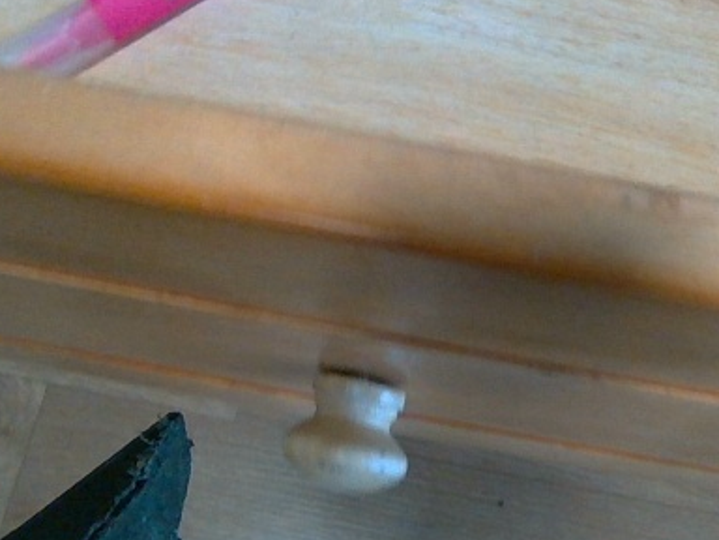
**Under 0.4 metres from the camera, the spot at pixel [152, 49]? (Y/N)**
Y

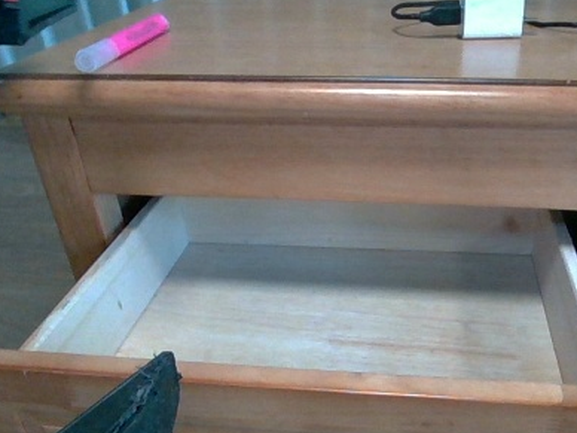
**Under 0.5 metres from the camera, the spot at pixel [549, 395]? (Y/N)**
Y

